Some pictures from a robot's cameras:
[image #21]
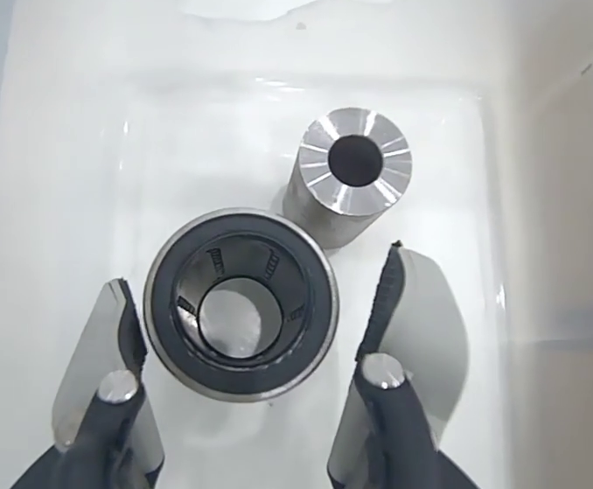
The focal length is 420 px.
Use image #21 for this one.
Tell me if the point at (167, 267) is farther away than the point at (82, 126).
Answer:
No
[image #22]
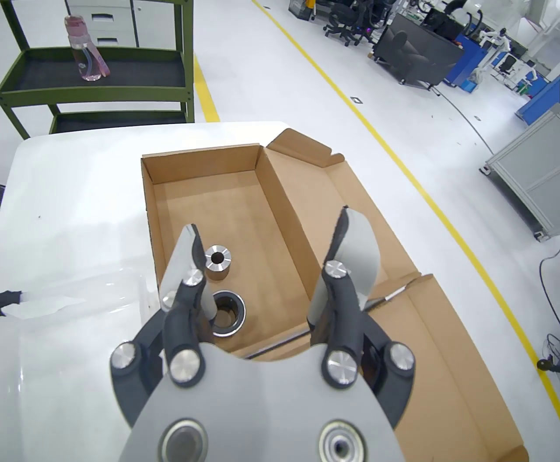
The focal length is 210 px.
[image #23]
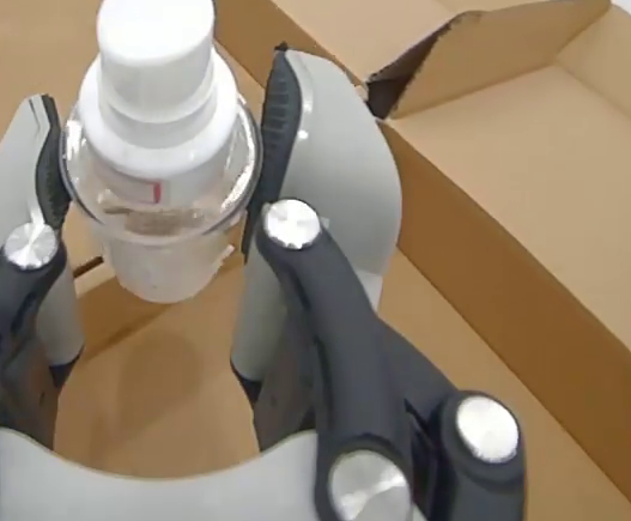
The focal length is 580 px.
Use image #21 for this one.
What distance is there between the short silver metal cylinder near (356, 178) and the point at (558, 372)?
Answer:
The distance is about 107 mm.
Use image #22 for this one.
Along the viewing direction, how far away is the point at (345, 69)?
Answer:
2296 mm.
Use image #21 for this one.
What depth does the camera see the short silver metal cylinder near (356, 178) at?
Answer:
Depth: 139 mm.
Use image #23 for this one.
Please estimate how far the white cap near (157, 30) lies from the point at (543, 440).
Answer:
Around 293 mm.
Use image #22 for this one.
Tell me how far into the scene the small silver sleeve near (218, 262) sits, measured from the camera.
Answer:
305 mm, roughly.
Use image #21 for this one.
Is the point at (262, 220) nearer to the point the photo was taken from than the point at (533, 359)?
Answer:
Yes
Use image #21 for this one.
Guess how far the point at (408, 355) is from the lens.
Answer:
About 95 mm from the camera.
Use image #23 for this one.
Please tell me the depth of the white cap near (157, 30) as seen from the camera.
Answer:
Roughly 72 mm.
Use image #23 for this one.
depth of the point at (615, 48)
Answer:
Close to 413 mm.
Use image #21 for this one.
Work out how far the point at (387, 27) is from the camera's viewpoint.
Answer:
Looks like 171 mm.
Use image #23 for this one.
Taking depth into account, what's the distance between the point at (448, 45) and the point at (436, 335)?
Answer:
~146 mm
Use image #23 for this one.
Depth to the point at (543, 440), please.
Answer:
Depth: 314 mm.
